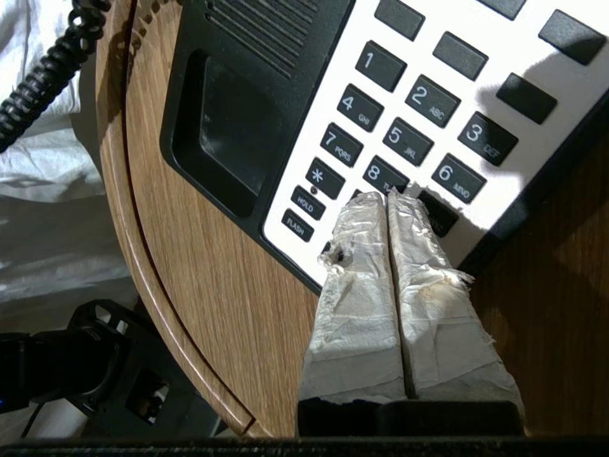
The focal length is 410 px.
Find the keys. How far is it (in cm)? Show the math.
Position in the image: (407, 139)
Edges: (389, 129), (426, 155)
Span in pixels = sqrt((426 - 389)**2 + (155 - 129)**2) = 45 px
Physical span ~ 1.4 cm
Depth = focal length * physical span / span in pixels = 410 * 1.4 / 45 = 12.8 cm
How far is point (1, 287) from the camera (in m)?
0.51
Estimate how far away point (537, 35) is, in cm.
10.5
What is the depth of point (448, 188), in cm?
13.0
